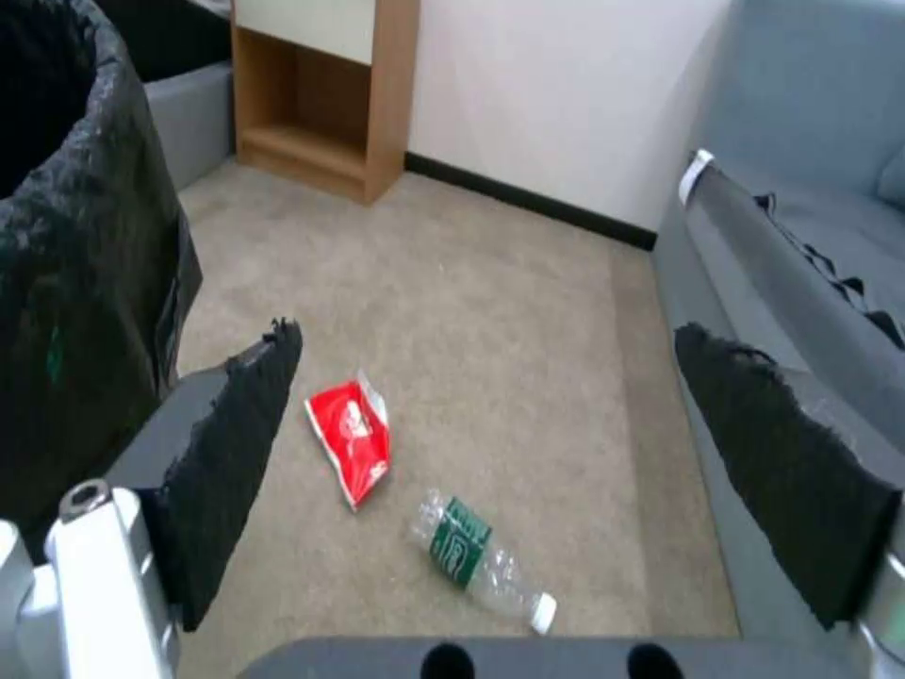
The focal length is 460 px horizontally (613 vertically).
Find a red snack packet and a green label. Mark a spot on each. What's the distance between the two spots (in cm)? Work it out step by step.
Red snack packet: pixel (351, 438), depth ≈ 61.9 cm
Green label: pixel (477, 559), depth ≈ 52.2 cm
Difference across the image ≈ 18.7 cm
Depth difference = 61.9 − 52.2 = 9.7 cm
Total distance = √(difference across the image² + depth difference²) = √(18.7² + 9.7²) = 21.1 cm
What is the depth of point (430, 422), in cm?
72.4
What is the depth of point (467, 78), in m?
1.37
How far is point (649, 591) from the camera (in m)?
0.58
